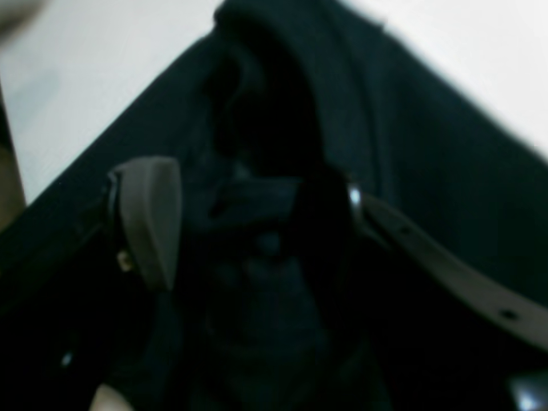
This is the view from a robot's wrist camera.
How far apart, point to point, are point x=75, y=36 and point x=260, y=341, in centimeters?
22.7 cm
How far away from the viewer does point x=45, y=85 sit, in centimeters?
19.1 cm
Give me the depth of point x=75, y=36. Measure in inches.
7.9 in
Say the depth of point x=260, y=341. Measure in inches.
5.5 in
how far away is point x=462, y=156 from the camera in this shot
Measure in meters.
0.170 m
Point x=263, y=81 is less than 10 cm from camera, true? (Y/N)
N
